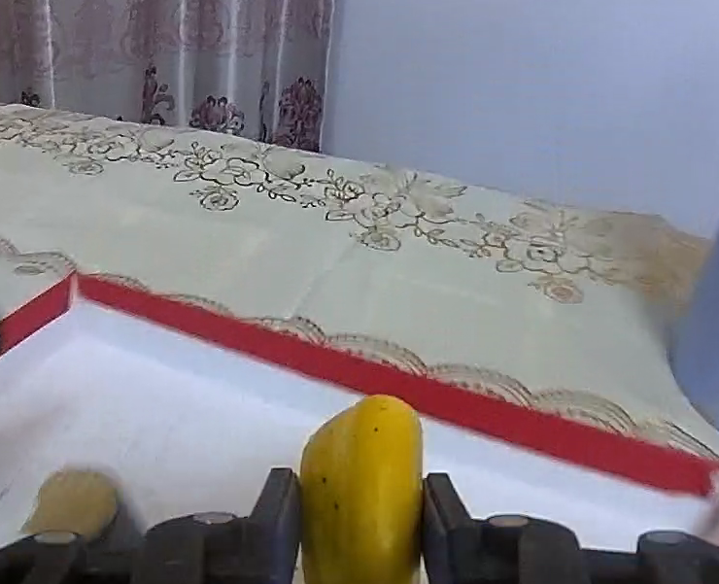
Input: Compare the point at (472, 576) with the point at (490, 476): which one is closer to the camera?
[A] the point at (490, 476) [B] the point at (472, 576)
Output: B
Input: Which sits in front relative to the camera, the point at (416, 379) or the point at (364, 264)?
[A] the point at (416, 379) [B] the point at (364, 264)
Output: A
Input: Tell me how far into the scene the point at (442, 429) sits, measured from the camera.
[A] 293 mm [B] 534 mm
Output: A
Input: checking depth order, the point at (85, 400) or the point at (48, 274) nearer the camera?
[A] the point at (48, 274) [B] the point at (85, 400)
Output: B
Input: how far between the point at (490, 476) and the point at (364, 264)
[A] 402 mm [B] 189 mm
Output: B
